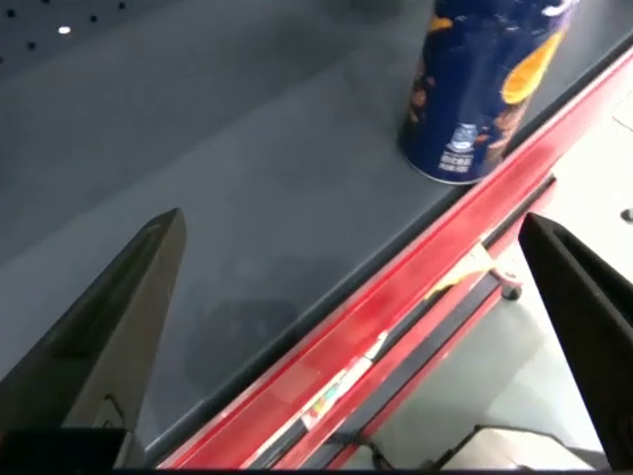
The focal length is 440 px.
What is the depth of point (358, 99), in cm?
30.8
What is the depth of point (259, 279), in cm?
23.6
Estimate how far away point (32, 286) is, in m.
0.234
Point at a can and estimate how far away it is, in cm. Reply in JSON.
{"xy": [492, 40], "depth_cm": 19.6}
